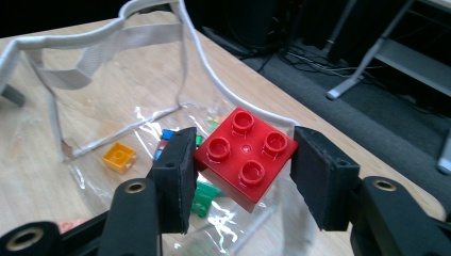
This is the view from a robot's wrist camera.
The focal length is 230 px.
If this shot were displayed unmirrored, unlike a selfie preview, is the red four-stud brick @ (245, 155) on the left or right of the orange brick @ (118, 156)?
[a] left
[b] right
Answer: [b] right
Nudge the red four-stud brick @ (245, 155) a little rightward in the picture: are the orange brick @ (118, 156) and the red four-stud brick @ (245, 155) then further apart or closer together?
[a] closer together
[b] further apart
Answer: [b] further apart
